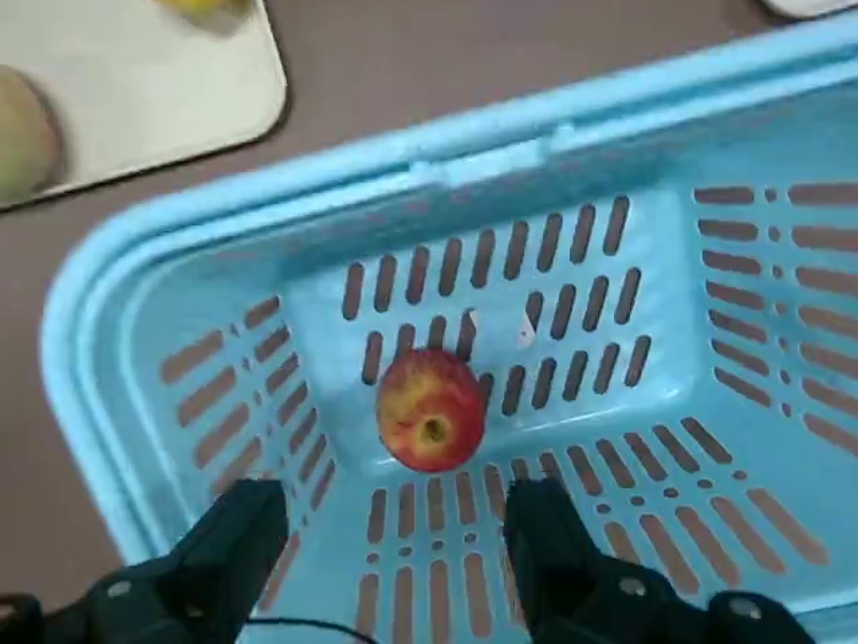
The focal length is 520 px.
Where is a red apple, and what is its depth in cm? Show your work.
Pixel: (429, 409)
Endpoints: (431, 349), (431, 472)
Size in pixels = 472 − 349 = 123 px
Physical size ≈ 7.5 cm
Depth = focal length × physical size / size in pixels = 520 × 7.5 / 123 = 31.7 cm
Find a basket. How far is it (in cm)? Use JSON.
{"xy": [161, 269], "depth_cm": 17.3}
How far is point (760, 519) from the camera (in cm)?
25.4
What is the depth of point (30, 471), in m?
0.376
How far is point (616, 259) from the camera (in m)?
0.335
